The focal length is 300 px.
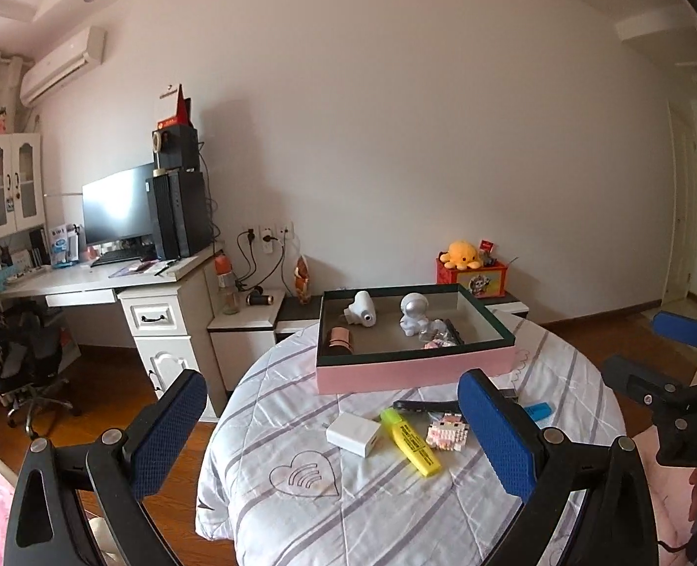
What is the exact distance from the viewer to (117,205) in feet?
3.816

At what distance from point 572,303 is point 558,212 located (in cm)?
65.7

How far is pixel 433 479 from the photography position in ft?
0.779

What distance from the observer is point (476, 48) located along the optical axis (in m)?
1.185

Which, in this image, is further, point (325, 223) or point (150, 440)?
point (325, 223)

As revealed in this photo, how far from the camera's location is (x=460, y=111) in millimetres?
1299

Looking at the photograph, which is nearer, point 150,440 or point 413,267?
point 150,440

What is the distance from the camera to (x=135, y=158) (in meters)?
1.240

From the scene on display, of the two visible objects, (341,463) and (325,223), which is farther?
(325,223)

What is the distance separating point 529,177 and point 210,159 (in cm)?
169.9

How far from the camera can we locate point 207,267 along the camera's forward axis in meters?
1.187

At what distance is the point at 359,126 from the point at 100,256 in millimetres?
1579

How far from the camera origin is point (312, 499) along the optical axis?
223 mm

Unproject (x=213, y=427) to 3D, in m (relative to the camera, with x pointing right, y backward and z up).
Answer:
(-0.588, -1.135, -0.643)

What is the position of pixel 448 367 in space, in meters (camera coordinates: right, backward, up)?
(0.132, -0.373, -0.110)

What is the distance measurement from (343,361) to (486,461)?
0.208 metres

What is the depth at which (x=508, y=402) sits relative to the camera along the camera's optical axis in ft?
0.272

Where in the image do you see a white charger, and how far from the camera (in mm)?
(354, 433), 285 mm
